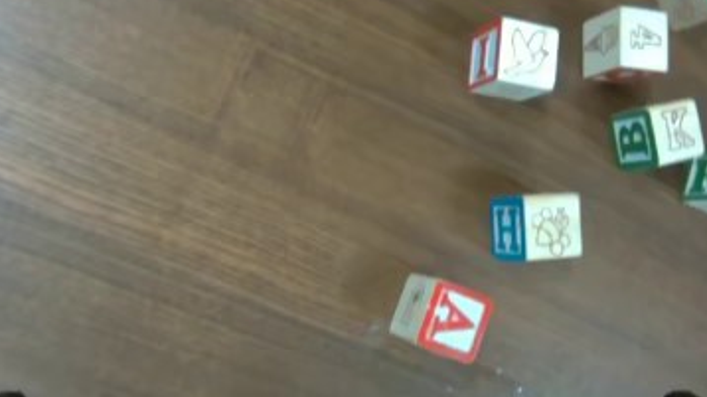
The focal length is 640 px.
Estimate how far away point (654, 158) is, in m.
0.314
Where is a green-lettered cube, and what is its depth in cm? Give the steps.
Pixel: (656, 131)
Edges: (650, 105), (663, 165)
Apparent size = √((663 − 650)² + (165 − 105)²) = 61 px
Physical size ≈ 3.0 cm
Distance from the camera = focal length × physical size ÷ apparent size = 640 × 3.0 ÷ 61 = 31.5 cm
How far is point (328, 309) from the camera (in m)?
0.290
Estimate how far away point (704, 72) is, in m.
0.360
